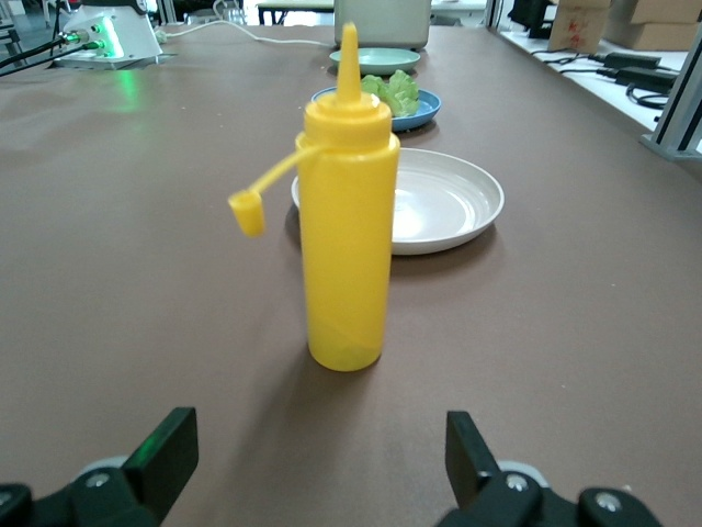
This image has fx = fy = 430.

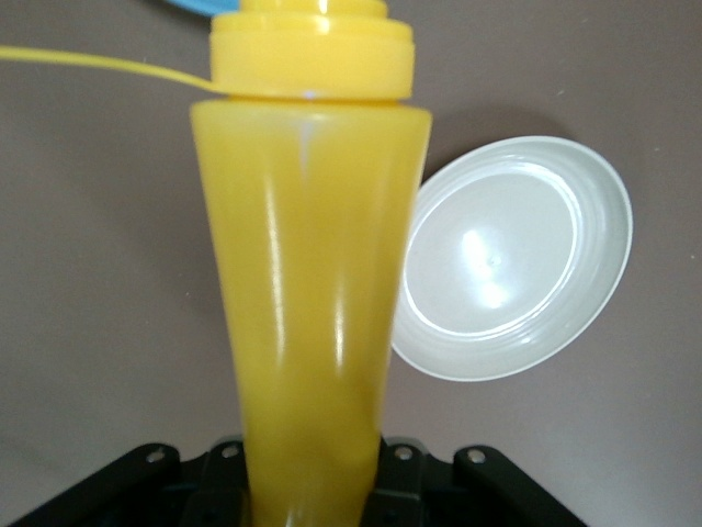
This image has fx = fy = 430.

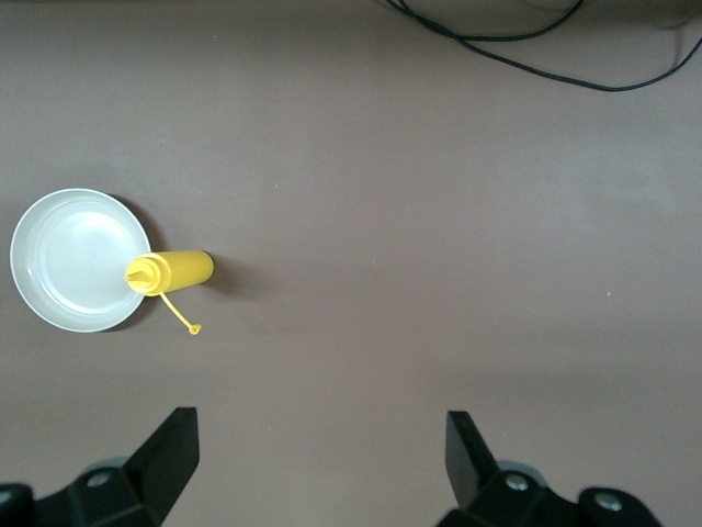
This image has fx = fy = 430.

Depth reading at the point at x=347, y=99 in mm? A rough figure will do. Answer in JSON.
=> {"estimate_mm": 573}
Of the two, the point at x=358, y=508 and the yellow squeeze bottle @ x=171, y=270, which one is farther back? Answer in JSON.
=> {"estimate": "point at x=358, y=508"}
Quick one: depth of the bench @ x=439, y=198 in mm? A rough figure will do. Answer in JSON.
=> {"estimate_mm": 579}
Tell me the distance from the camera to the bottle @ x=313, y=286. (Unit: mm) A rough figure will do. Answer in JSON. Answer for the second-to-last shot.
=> {"estimate_mm": 82}
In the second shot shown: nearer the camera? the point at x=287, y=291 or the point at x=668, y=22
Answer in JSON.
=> {"estimate": "point at x=287, y=291"}
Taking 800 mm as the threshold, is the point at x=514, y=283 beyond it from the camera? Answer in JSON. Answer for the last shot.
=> {"estimate": false}
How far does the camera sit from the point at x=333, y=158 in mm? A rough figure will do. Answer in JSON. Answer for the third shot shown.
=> {"estimate_mm": 580}
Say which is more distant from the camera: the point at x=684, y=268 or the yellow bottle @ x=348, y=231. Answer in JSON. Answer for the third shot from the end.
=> {"estimate": "point at x=684, y=268"}
